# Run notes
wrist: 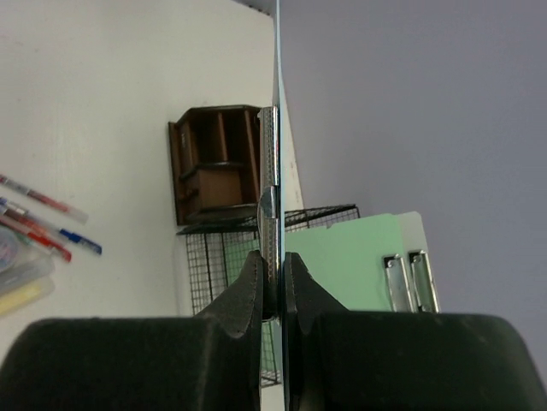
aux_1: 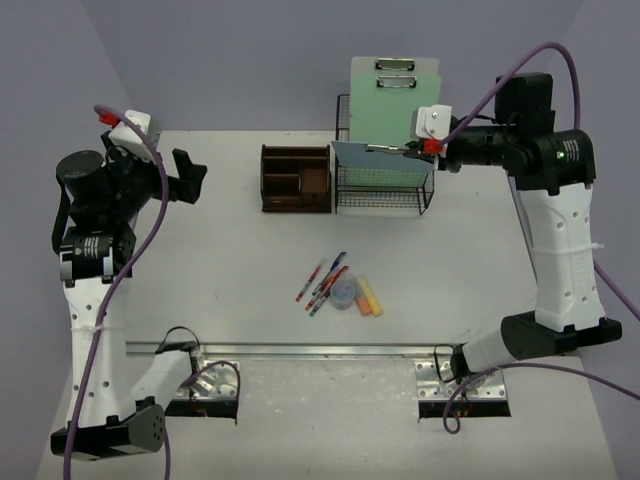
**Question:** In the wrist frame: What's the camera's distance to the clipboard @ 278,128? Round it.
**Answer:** 0.14 meters

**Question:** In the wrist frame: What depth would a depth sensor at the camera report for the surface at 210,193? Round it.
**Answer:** 0.57 meters

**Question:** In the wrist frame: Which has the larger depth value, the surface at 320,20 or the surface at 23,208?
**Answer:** the surface at 320,20

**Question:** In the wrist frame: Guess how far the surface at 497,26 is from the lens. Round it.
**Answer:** 0.51 meters

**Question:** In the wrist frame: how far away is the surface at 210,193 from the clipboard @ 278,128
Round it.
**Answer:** 0.44 meters

